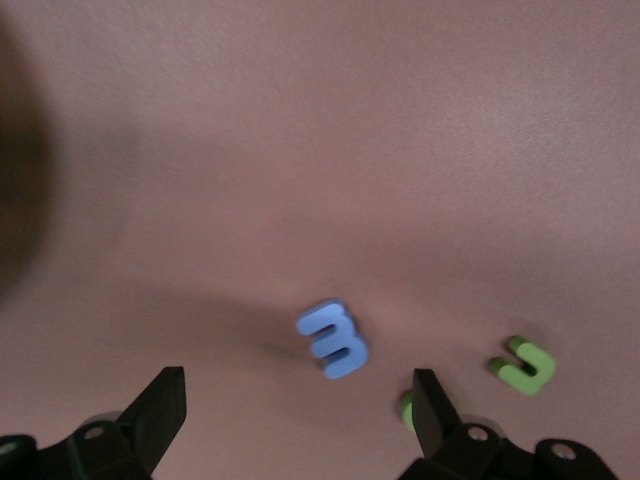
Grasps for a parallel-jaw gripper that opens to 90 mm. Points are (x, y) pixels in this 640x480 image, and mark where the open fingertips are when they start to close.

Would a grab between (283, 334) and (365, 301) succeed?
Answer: Yes

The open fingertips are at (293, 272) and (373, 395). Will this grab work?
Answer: Yes

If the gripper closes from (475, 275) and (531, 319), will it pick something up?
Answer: No

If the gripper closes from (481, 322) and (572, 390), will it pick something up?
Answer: Yes

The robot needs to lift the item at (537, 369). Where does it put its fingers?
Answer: [[485, 342], [558, 381]]

